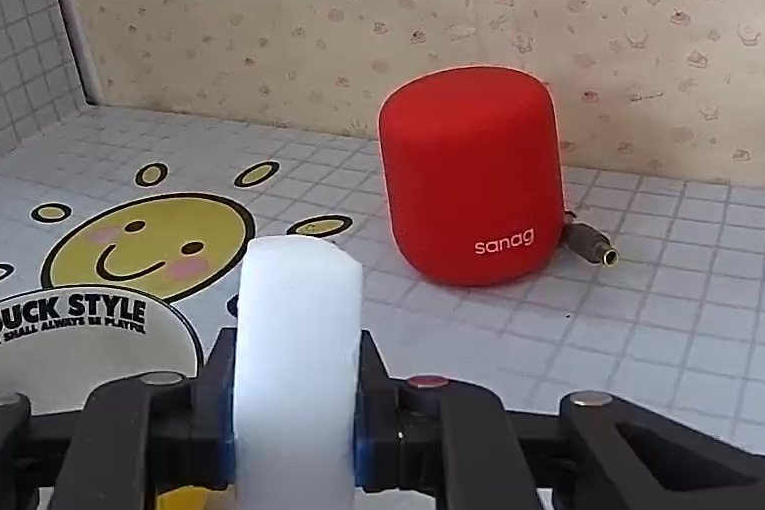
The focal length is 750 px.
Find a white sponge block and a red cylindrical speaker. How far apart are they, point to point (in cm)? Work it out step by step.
White sponge block: at (295, 375), depth ≈ 9.8 cm
Red cylindrical speaker: at (467, 136), depth ≈ 28.7 cm
Gap across the image ≈ 7.7 cm
Depth gap = 28.7 - 9.8 = 18.9 cm
Total distance = √(gap across the image² + depth gap²) = √(7.7² + 18.9²) = 20.4 cm
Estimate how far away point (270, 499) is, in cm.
9.6
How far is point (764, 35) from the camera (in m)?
0.305
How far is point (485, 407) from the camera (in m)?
0.088
